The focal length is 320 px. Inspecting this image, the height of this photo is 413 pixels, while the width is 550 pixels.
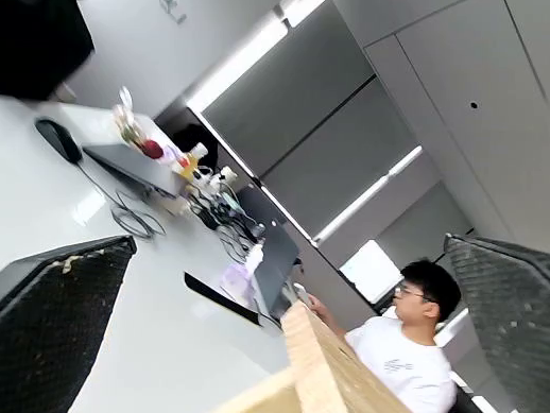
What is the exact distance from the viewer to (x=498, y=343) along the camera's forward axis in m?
0.072

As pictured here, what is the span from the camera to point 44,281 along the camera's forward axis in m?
0.062

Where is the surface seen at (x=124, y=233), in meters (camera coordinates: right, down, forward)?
(-0.301, 0.054, 0.650)

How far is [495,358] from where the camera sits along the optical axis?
0.073 metres

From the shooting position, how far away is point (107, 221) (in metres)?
0.630

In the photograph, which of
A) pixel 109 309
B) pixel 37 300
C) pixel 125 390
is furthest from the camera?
pixel 125 390

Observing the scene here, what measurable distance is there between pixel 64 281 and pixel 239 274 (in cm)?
82.8

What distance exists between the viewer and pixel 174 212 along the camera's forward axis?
995 millimetres

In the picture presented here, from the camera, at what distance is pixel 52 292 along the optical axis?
0.210ft

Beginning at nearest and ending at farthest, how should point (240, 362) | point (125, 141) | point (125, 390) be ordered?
point (125, 390)
point (240, 362)
point (125, 141)

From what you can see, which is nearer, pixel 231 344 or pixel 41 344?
pixel 41 344

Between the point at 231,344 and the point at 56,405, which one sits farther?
the point at 231,344

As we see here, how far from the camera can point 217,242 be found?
3.903 ft

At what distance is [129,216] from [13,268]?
721 mm

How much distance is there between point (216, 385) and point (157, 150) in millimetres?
976

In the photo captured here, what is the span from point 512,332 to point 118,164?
2.915 ft

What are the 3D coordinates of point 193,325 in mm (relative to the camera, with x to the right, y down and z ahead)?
(-151, 222, 592)

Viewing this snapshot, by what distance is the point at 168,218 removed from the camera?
3.101ft

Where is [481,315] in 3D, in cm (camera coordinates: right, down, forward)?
(5.2, 2.7, 7.9)

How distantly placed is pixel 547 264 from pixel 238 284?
0.848 meters

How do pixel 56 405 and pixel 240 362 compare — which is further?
pixel 240 362

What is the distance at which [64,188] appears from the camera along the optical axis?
1.934ft

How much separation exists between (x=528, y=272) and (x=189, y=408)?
0.462m
